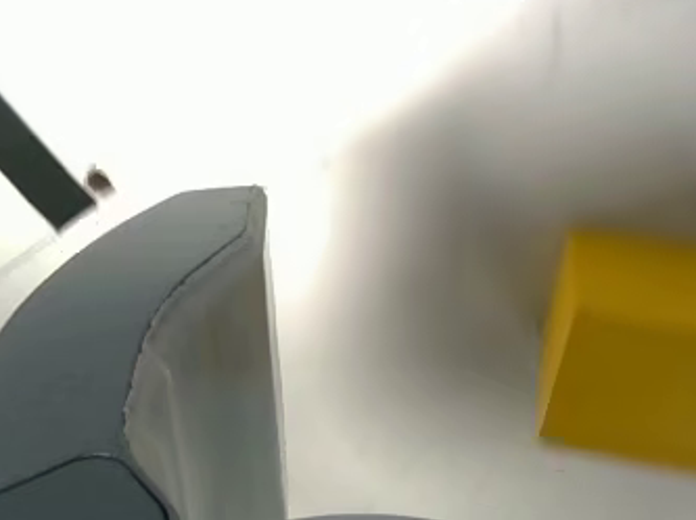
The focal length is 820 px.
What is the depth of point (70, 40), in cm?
21.6
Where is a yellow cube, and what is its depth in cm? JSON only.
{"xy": [651, 347], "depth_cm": 17.0}
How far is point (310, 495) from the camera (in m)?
0.284
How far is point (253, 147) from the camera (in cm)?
21.8
